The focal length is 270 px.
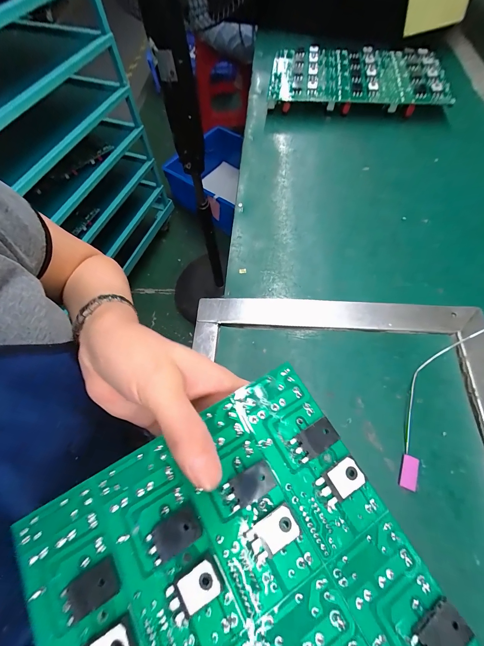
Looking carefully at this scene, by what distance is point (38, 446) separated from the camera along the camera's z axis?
0.170 m

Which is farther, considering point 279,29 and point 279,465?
point 279,29

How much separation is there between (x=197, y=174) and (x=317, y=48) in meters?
0.344

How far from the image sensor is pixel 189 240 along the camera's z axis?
1371mm

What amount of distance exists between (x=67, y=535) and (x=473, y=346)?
0.346 meters

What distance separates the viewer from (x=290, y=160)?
0.410 metres

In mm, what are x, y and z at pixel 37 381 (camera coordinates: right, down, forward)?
(-126, 36, 167)

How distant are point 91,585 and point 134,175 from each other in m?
1.347

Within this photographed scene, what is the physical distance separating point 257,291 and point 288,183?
0.192m

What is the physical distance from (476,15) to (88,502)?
2.890 feet

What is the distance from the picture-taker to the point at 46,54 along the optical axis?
875mm

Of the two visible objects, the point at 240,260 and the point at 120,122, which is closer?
the point at 240,260

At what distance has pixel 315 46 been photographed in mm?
512

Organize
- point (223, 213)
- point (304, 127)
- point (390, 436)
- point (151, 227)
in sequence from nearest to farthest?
point (390, 436)
point (304, 127)
point (223, 213)
point (151, 227)

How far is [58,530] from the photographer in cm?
14.1

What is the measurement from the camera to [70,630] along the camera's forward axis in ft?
0.414

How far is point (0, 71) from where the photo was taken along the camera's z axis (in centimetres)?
93.2

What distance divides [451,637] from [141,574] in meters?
0.144

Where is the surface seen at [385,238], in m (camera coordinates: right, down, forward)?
(0.169, -0.099, 0.317)

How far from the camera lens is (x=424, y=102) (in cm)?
42.3

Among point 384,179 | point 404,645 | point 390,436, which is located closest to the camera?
point 404,645

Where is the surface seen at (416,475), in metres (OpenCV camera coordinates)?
(0.144, 0.126, 0.224)

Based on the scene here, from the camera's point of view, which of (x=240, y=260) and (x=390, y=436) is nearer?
(x=390, y=436)
